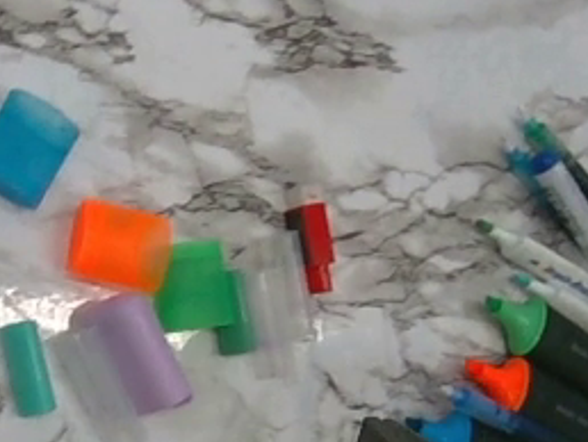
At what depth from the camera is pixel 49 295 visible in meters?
0.289

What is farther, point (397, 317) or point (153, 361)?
point (397, 317)

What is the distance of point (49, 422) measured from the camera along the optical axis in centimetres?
28.1

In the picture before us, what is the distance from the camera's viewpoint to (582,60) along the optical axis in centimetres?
45.5

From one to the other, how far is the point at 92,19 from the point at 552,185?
0.682 feet

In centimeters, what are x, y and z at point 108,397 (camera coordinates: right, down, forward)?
(-6.2, 5.9, 29.3)

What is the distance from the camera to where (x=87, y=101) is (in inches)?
12.16

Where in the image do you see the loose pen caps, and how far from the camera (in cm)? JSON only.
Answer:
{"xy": [119, 242], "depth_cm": 29.2}

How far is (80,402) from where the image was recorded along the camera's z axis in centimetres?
28.8

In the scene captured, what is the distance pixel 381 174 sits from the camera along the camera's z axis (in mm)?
377

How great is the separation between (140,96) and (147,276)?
0.067 metres

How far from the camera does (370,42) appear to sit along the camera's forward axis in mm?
384

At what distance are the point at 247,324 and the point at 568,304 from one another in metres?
0.164

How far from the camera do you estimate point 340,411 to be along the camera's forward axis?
1.139 feet

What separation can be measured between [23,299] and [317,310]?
0.117 m

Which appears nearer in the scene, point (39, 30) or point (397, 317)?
point (39, 30)

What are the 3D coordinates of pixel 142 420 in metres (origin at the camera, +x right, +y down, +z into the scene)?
(-0.052, 0.068, 0.300)

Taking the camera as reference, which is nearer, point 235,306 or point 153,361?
point 153,361
